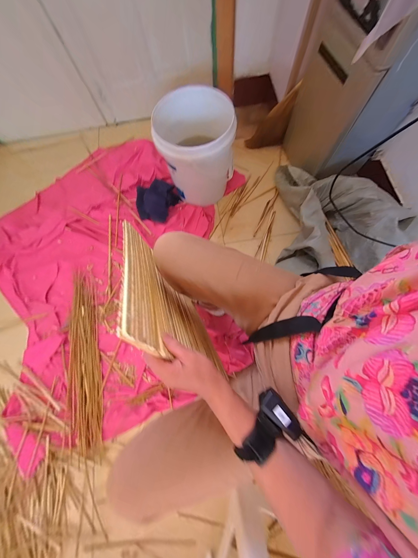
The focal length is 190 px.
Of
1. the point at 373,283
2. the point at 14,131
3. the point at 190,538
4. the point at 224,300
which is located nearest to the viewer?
the point at 373,283

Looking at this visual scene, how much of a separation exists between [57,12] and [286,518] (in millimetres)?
1523

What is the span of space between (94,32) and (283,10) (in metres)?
0.73

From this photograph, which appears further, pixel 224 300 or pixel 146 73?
pixel 146 73

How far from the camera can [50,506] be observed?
25.71 inches

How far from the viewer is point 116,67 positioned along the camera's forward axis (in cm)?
86.7

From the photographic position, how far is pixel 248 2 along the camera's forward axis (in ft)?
2.03

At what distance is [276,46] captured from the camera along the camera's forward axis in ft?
2.39

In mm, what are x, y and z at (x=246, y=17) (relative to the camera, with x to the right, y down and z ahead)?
(131, -908, 663)

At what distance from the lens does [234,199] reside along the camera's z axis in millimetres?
909

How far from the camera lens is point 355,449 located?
186 millimetres

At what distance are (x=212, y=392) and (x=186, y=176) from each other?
733mm

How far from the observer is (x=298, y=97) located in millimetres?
744

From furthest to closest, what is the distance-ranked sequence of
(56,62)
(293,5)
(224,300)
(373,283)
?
1. (56,62)
2. (293,5)
3. (224,300)
4. (373,283)

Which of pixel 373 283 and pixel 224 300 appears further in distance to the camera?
pixel 224 300

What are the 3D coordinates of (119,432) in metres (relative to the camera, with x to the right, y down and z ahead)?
(-0.326, 0.558, 0.693)

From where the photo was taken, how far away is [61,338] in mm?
790

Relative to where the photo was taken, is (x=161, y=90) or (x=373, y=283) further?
(x=161, y=90)

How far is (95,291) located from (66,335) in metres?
0.21

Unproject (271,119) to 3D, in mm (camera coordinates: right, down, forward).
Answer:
(277, -700, 841)

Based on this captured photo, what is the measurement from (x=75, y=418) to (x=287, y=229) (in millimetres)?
1129

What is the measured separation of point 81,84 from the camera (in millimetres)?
901

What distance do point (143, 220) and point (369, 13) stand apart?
893 millimetres
